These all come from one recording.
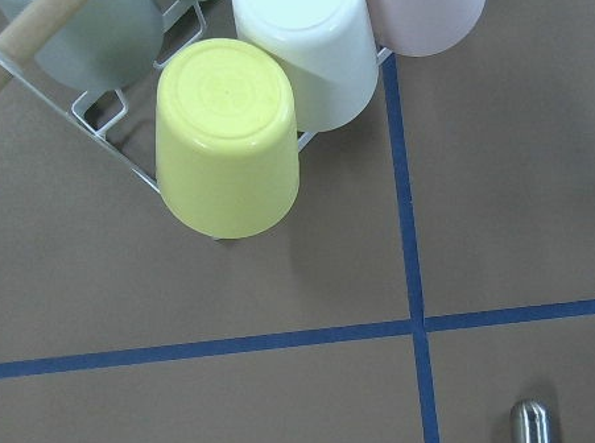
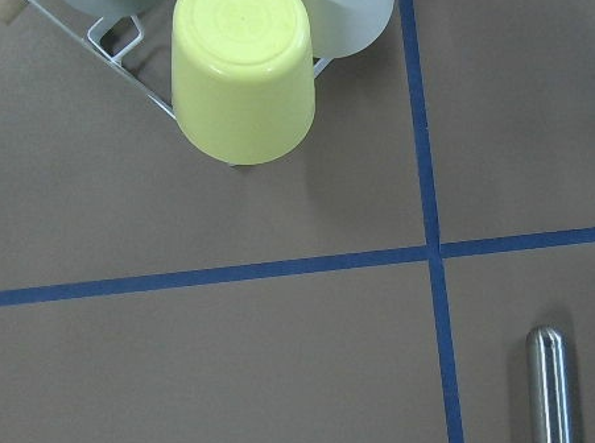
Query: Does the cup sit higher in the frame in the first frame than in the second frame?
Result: no
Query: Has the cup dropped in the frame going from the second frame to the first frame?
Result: yes
